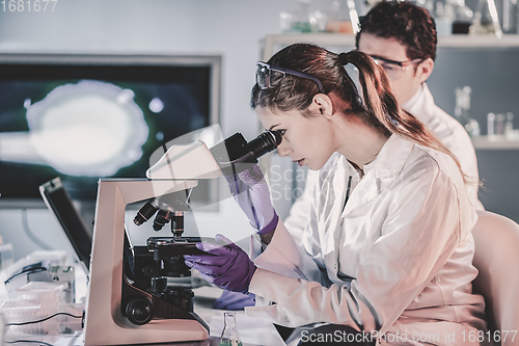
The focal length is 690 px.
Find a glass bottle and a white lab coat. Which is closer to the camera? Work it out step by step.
Glass bottle: pixel (465, 111), depth ≈ 208.3 cm
White lab coat: pixel (379, 249), depth ≈ 113.8 cm
Comparison: 113.8 < 208.3
Closer to the camera: white lab coat
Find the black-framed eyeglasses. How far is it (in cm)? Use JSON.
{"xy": [278, 76], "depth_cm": 123.5}
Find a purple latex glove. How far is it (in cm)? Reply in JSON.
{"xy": [223, 265], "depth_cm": 117.0}
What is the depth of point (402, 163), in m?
1.241
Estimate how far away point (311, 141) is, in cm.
126.6
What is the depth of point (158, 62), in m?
2.093
